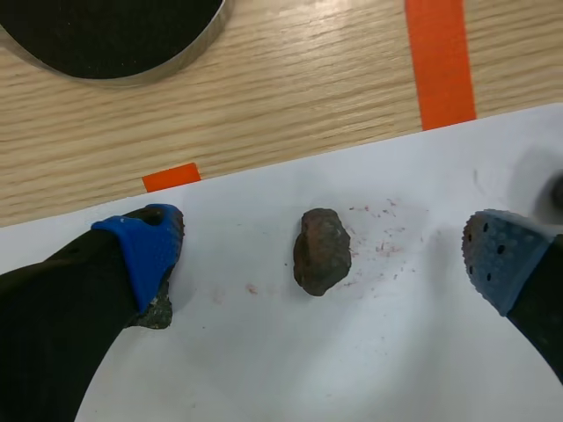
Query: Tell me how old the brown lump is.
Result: Can't tell from the photo.
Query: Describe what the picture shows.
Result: A brown, rock-like lump sits on a white sheet with reddish specks around it, between two dark gripper fingers, with a wooden surface and orange-red strips behind.
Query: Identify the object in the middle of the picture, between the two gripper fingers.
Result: It is a dark brown, rough lump that looks like a rock.
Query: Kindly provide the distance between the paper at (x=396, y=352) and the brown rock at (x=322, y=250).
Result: Best guess: 6.4 cm.
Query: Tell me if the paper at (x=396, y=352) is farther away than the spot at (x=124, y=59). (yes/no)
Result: yes
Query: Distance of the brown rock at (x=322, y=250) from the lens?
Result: Close to 11.1 cm.
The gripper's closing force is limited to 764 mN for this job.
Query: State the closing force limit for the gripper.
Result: 764 mN
